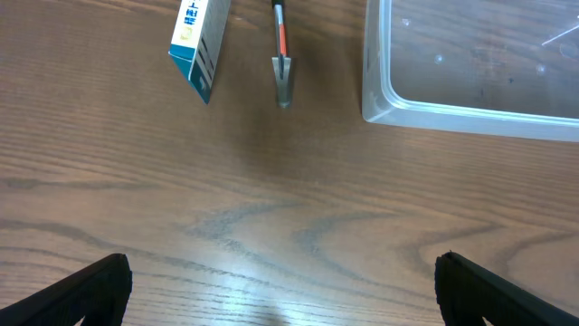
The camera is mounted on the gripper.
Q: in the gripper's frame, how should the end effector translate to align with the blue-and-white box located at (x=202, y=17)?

Left by 7.3 cm, up by 7.4 cm.

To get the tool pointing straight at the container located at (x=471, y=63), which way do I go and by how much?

Right by 20.4 cm, up by 2.8 cm.

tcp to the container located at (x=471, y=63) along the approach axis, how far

Approx. 27.5 cm.

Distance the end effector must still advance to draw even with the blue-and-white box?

Approx. 19.6 cm.

